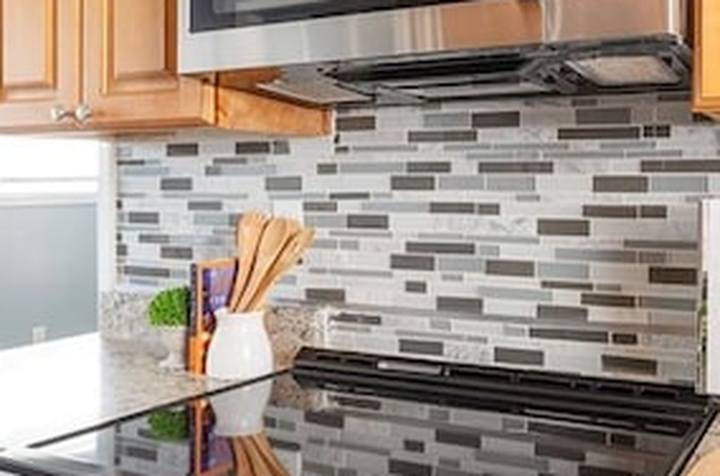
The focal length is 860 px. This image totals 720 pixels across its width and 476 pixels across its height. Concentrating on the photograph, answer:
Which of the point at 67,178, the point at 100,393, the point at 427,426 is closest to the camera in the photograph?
the point at 427,426

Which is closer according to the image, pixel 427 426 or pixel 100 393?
pixel 427 426

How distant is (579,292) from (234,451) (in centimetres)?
61

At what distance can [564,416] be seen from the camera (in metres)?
1.37

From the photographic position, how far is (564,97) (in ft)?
4.72

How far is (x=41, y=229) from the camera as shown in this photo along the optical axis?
4737 mm

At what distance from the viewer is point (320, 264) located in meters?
1.78

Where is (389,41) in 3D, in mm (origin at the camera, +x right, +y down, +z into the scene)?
(42, -273, 1185)

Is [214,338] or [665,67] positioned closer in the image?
[665,67]

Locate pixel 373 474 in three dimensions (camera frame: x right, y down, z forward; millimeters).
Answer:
(24, 296, 1144)

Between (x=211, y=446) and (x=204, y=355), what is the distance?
1.43ft

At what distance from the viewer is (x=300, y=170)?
5.89 ft

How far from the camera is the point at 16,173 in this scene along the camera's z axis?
15.1 ft

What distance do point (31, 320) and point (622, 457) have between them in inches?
160

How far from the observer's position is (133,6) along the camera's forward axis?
1571mm

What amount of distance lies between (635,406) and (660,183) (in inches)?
14.1

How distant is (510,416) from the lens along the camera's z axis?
1.38 metres

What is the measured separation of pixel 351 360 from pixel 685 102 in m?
0.79

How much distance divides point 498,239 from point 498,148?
0.54 feet

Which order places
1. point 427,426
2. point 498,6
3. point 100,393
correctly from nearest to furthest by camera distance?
point 498,6 < point 427,426 < point 100,393

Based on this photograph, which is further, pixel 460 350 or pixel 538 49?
pixel 460 350

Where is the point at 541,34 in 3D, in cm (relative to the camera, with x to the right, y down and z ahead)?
(23, -26, 106)

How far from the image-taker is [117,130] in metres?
1.70
